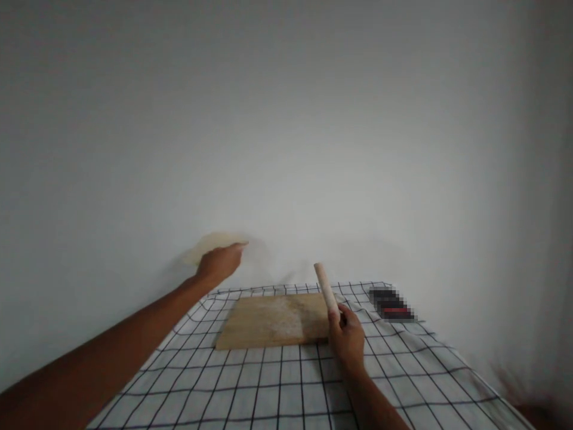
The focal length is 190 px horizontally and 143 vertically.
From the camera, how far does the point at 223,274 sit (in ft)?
1.26

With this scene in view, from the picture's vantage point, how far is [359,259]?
62.2 centimetres

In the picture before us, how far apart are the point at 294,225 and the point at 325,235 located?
113mm

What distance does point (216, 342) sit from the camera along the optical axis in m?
0.44

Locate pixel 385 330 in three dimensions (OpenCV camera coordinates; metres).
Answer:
(0.235, 0.363, 0.428)

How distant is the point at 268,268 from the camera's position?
0.67m

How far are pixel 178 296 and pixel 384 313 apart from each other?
498mm

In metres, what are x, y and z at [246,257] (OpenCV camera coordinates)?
(-0.134, 0.195, 0.662)

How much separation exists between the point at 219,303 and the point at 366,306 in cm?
44.7

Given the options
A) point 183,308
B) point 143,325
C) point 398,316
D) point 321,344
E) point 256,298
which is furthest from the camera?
point 256,298

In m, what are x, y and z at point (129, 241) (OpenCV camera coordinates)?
(-0.477, 0.107, 0.614)

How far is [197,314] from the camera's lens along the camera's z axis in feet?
1.83

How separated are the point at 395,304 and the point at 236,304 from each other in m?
0.47

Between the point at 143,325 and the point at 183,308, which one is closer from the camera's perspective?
the point at 143,325

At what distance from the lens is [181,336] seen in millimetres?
481

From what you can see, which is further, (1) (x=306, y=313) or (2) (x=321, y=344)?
(1) (x=306, y=313)

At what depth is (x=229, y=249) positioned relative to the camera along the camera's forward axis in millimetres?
419

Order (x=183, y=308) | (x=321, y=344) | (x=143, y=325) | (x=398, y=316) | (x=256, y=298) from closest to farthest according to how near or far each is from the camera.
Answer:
(x=143, y=325), (x=183, y=308), (x=321, y=344), (x=398, y=316), (x=256, y=298)

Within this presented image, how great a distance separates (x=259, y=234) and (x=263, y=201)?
155 mm

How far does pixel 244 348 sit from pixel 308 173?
2.031 feet

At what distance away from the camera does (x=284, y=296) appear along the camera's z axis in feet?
1.97

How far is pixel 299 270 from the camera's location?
2.162ft
